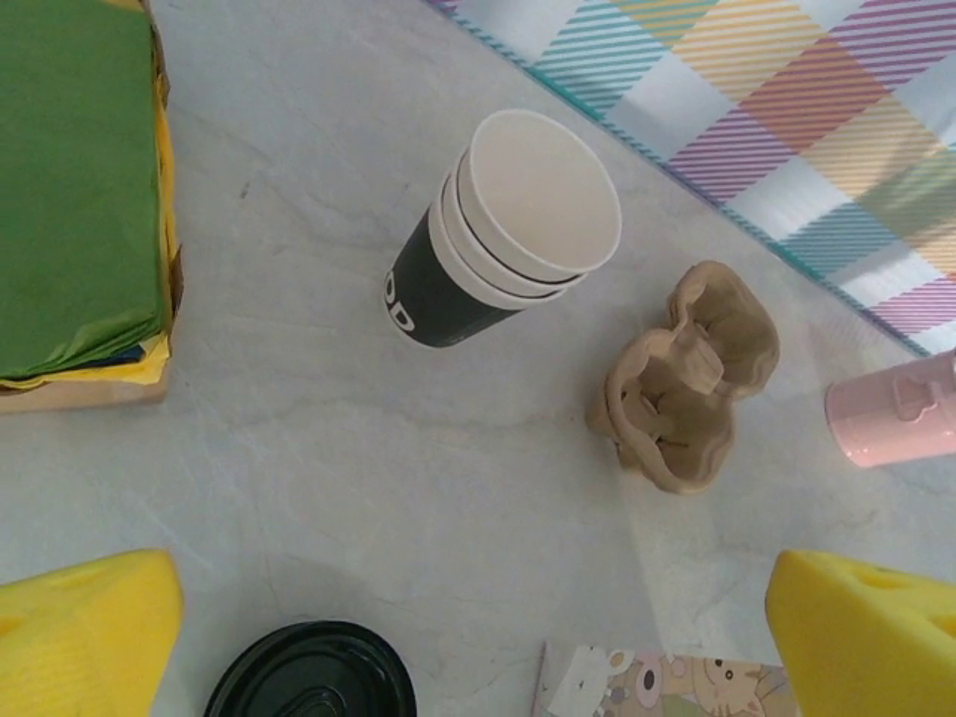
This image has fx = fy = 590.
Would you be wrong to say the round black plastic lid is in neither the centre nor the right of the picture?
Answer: no
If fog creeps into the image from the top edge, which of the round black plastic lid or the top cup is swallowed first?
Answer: the top cup
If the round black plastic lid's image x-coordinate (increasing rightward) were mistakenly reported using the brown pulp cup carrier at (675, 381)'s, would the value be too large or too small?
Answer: too large
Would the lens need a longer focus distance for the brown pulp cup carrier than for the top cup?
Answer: yes
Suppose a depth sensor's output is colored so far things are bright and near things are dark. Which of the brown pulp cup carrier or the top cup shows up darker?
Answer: the top cup
